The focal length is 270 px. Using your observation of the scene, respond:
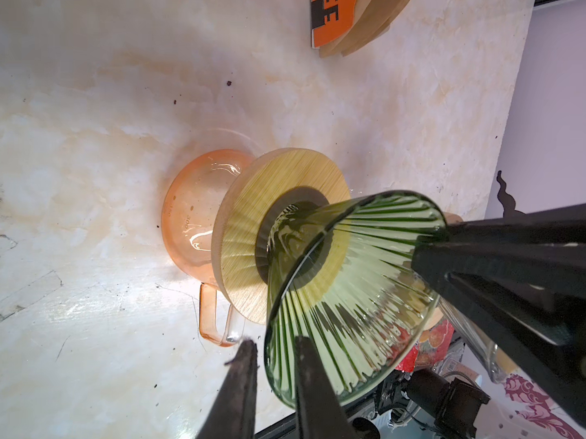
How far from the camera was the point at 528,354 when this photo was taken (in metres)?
0.118

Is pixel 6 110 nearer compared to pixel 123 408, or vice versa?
pixel 6 110

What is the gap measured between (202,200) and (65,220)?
0.092 metres

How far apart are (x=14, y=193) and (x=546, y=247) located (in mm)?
259

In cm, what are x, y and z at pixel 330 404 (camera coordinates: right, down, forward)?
(0.9, 4.1, 6.9)

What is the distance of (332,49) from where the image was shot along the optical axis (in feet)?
0.818

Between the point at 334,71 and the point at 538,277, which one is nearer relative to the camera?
the point at 538,277

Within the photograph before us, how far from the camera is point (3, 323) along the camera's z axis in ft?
0.523

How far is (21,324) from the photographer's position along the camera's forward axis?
0.165 meters

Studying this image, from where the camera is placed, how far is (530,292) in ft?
0.442

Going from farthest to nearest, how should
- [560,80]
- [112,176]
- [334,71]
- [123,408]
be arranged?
[560,80] → [334,71] → [123,408] → [112,176]

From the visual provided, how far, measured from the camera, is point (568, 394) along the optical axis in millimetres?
112

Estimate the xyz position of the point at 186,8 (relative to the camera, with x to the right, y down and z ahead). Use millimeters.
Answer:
(-76, -141, 181)

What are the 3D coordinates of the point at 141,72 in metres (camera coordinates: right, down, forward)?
(-0.103, -0.094, 0.173)

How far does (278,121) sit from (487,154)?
558 mm

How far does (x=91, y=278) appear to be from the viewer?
0.603 ft

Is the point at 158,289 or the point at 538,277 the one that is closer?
the point at 538,277

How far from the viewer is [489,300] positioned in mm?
126

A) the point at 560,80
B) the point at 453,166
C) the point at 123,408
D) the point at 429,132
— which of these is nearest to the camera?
the point at 123,408

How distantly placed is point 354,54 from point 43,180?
0.299m

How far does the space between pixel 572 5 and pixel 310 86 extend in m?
0.723

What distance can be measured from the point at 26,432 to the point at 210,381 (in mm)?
135

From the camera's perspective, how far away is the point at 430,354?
0.509 meters
